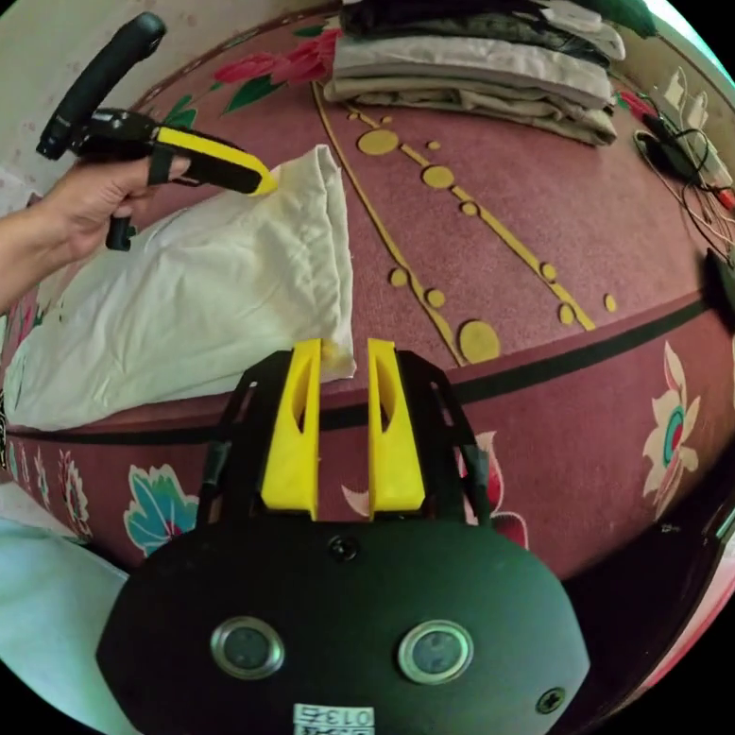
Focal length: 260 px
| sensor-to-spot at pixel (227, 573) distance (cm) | 3.9 |
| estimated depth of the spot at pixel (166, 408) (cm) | 25.2 |
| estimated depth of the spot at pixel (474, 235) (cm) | 22.9 |
